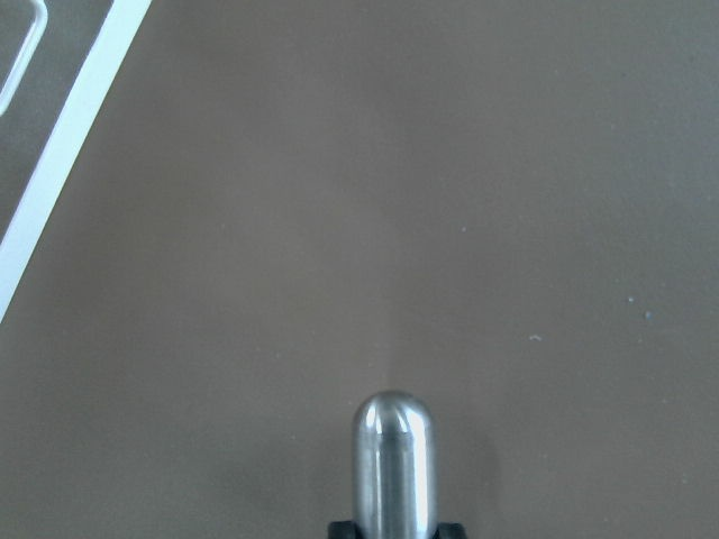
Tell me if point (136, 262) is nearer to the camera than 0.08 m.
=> no
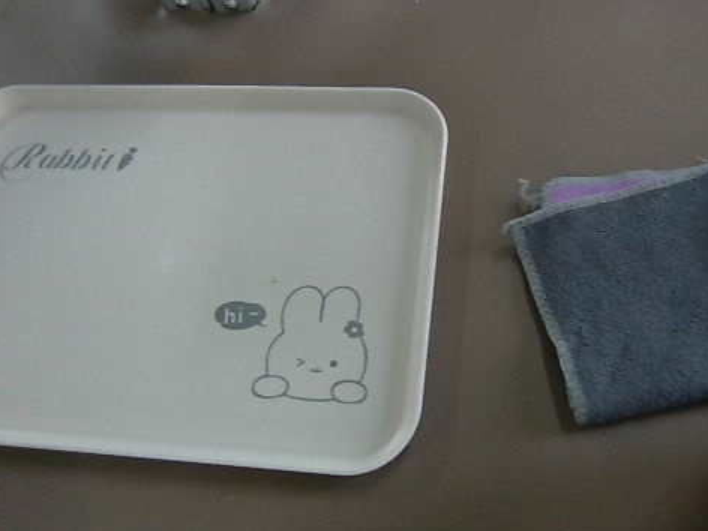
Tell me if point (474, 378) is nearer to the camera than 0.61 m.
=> yes
